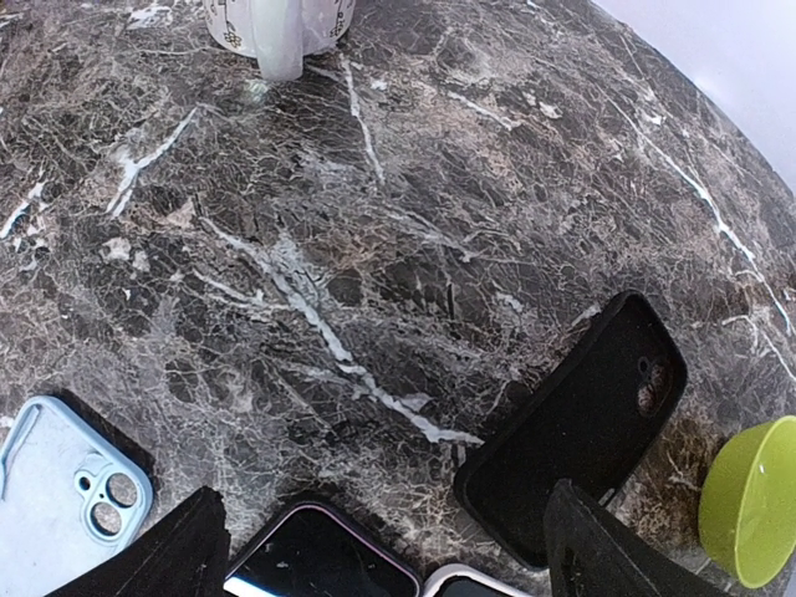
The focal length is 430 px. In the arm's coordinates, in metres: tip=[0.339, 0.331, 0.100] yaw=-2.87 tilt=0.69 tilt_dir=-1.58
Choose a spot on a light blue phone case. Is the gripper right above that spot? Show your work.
Light blue phone case: pixel (59, 465)
Going straight down, the gripper lands at: (345, 461)
Offset right in the picture ~ -0.135 m
Offset up in the picture ~ -0.011 m
Picture right, in the arm's axes = (cos(yaw), sin(yaw)) = (cos(-2.87), sin(-2.87)) = (-0.963, -0.268)
Picture up, in the arm's axes = (-sin(yaw), cos(yaw)) = (0.268, -0.963)
Move = offset right * picture right + offset up * picture up = -0.135 * (-0.963, -0.268) + (-0.011) * (0.268, -0.963) = (0.127, 0.047) m
Target = tip + move = (0.339, 0.331) + (0.127, 0.047) = (0.466, 0.378) m
Distance to move = sqrt(0.127**2 + 0.047**2) = 0.135 m
Lined up (within 0.02 m)? 0.135 >= 0.02, so no
